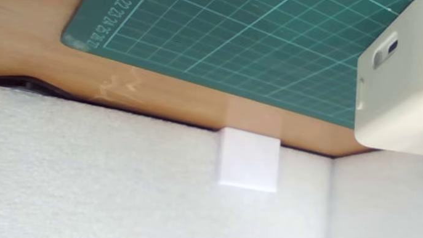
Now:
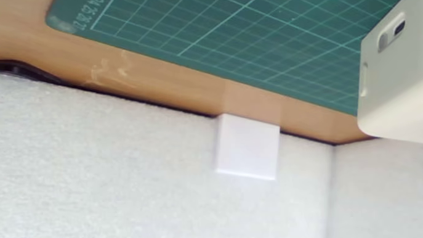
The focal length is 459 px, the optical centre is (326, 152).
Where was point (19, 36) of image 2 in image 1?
[34, 53]
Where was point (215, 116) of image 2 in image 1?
[218, 129]
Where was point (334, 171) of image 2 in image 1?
[333, 183]
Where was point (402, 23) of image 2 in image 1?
[396, 42]
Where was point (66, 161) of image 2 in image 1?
[75, 172]
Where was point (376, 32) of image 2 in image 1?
[371, 50]
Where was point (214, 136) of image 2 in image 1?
[217, 149]
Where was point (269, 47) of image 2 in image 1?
[271, 63]
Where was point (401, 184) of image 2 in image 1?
[398, 194]
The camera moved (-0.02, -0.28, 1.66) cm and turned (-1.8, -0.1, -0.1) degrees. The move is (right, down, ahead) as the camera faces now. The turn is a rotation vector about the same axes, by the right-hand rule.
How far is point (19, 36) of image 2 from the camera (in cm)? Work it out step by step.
Match in image 1: (34, 53)
Lens distortion: small
Without the rotation = (34, 53) rotated by (1.8, 0.1, 0.1) degrees = (33, 37)
Parallax in x = 33 - 19 = 14 px
Pixels from centre = 33 - 326 = -293 px
Depth = (focal length * move right - pixels from centre * move ahead) / parallax = (459 * (-0.02) - (-293) * 1.66) / 14 = (-9.18 - (-486.38)) / 14 = 477.2 / 14 = 34.1 cm
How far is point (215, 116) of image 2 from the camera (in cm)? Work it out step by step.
Match in image 1: (218, 129)
Lens distortion: small
Without the rotation = (218, 129) rotated by (1.8, 0.1, 0.1) degrees = (219, 114)
Parallax in x = 219 - 215 = 4 px, too small to triangulate
Depth by eye ≈ 50.3 cm
